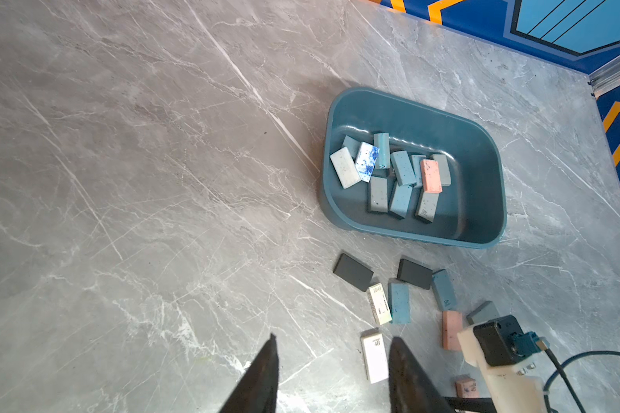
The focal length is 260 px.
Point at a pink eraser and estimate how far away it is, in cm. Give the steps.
Position in the image: (428, 165)
Opposite edges: (429, 159), (433, 193)
Apparent size = √((433 - 429)² + (193 - 159)²) = 34 px
Physical size ≈ 4.5 cm
Depth = focal length · physical size / apparent size = 260 · 4.5 / 34 = 34.4 cm
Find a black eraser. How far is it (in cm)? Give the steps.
Position in the image: (350, 270)
Opposite edges: (337, 262), (370, 282)
Apparent size = √((370 - 337)² + (282 - 262)²) = 39 px
Physical size ≈ 4.6 cm
Depth = focal length · physical size / apparent size = 260 · 4.6 / 39 = 30.7 cm
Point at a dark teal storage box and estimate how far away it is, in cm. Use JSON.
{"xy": [426, 131], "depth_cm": 37.1}
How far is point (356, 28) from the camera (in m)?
0.424
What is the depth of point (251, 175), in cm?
31.4
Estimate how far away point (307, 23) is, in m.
0.396
